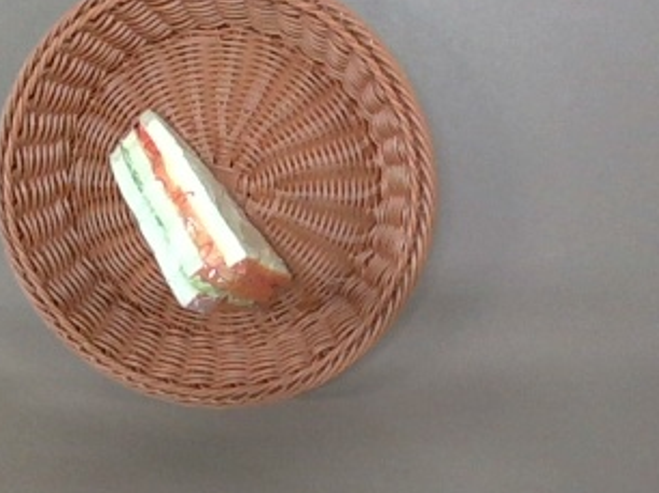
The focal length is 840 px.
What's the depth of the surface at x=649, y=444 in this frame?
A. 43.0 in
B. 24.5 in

B. 24.5 in

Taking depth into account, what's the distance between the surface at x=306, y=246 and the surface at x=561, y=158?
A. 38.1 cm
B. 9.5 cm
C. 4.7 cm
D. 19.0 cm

D. 19.0 cm

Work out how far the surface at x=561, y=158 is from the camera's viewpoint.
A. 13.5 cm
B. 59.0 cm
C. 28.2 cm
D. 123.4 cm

B. 59.0 cm

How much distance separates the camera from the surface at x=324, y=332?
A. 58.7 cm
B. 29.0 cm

A. 58.7 cm

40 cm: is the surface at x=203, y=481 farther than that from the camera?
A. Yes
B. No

A. Yes

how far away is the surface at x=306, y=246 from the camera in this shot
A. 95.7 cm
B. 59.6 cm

B. 59.6 cm

